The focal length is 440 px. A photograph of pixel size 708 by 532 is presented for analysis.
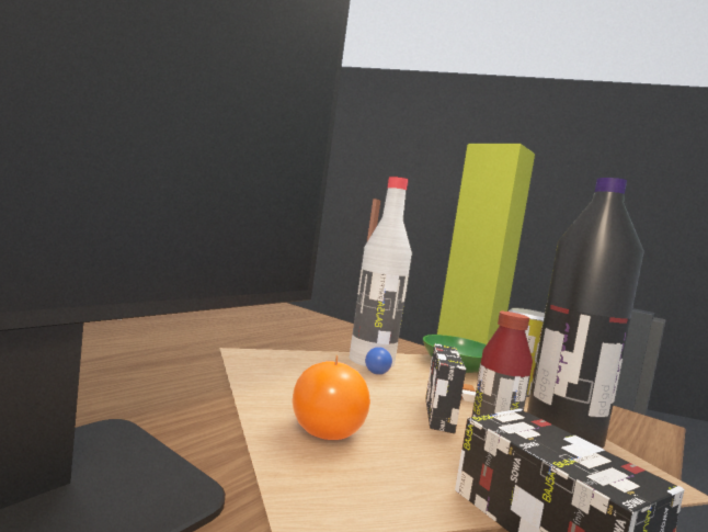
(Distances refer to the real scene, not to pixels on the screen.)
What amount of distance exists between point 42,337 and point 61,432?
0.073 m

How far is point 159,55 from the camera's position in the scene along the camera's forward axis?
302 millimetres

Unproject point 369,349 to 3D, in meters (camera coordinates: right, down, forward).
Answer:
(0.023, 0.131, 0.705)

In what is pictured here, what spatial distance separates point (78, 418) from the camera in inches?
16.37

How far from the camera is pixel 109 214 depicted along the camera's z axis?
290 millimetres

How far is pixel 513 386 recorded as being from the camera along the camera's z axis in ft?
1.542

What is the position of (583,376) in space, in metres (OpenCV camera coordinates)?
(0.258, 0.125, 0.525)

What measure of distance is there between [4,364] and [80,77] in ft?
0.605

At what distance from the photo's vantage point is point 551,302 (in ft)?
1.826

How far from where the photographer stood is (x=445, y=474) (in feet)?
1.396

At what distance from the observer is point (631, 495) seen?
0.309 metres

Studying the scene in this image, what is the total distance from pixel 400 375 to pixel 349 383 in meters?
0.270

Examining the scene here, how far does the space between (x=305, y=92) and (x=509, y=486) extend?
0.387 metres

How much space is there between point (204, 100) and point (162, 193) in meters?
0.081

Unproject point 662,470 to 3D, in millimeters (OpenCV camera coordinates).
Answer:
(337, 224, 518)

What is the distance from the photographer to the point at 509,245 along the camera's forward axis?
1927 millimetres

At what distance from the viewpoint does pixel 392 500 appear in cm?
37.0
